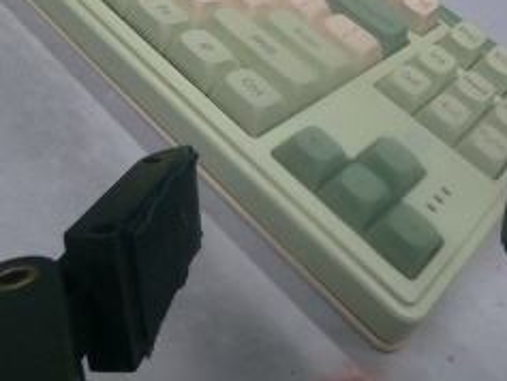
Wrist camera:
Query: camera to the arrow key at (360, 189) distance pls
Use millimeters. Roughly is fine.
Result: 139 mm
Query: Jaw opening for the arrow key at (360, 189)? Use millimeters. Roughly is fine.
Result: 17 mm
